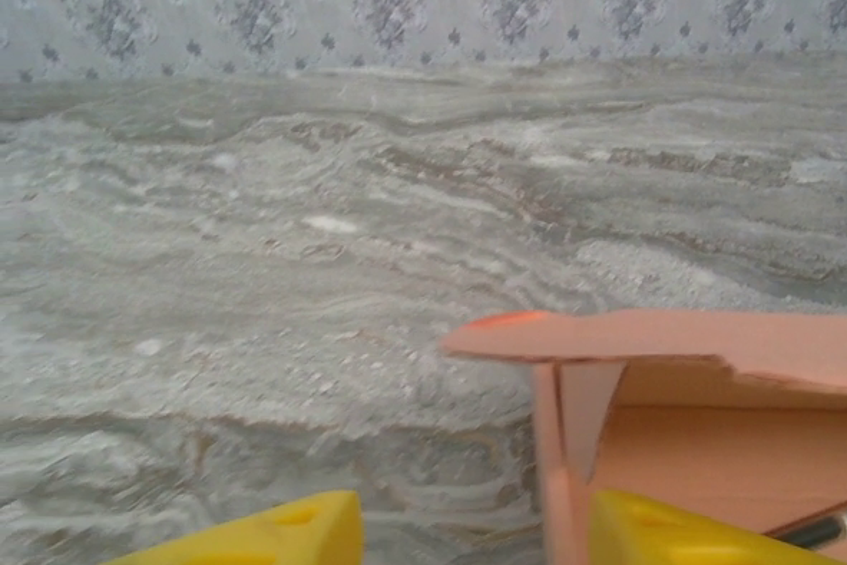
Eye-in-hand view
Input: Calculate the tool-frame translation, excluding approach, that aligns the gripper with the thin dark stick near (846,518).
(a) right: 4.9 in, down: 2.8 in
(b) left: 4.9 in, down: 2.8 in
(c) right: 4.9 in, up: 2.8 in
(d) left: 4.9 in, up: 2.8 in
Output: a
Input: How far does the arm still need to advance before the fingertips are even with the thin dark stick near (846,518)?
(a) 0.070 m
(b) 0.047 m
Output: a
